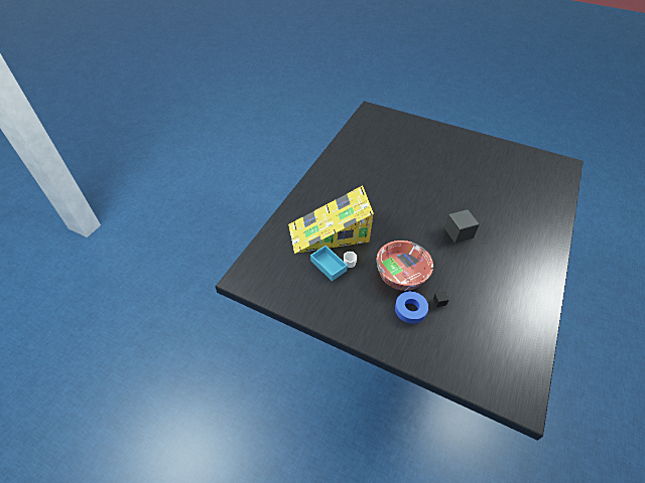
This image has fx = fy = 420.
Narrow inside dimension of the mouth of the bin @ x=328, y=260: 43mm
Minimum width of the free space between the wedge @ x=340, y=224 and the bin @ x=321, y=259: 8mm
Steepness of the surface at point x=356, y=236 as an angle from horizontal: 90°
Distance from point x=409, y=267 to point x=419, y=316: 141mm
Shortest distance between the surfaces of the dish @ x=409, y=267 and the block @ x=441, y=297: 34mm
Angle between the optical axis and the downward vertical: 40°
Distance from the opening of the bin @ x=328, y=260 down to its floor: 20mm
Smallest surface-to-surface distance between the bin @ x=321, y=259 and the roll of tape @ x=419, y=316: 137mm
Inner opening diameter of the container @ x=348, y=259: 28mm
